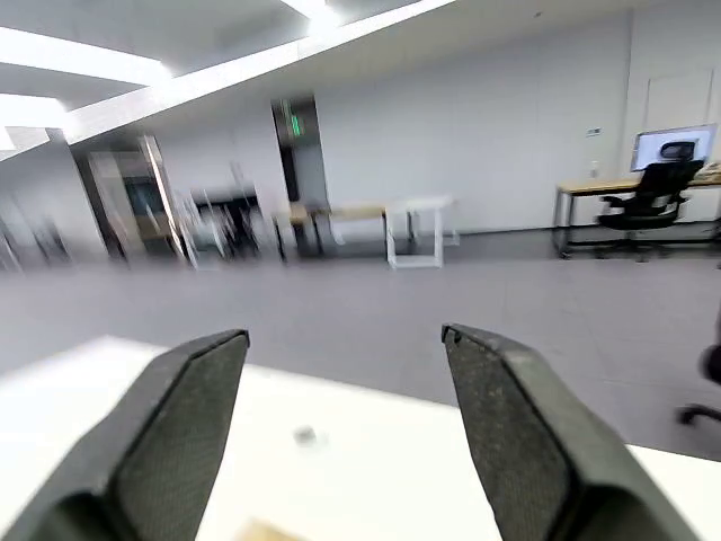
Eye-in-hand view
The camera's distance to the spot at pixel (148, 413) comes out to 0.06 metres.
The picture puts the spot at pixel (206, 459) at a depth of 0.08 metres.
Measured from the camera, the spot at pixel (220, 355) is 0.08 metres away.
The spot at pixel (523, 427) sits 0.06 metres from the camera.
The z-distance from the camera to the spot at pixel (316, 420) is 0.47 metres.
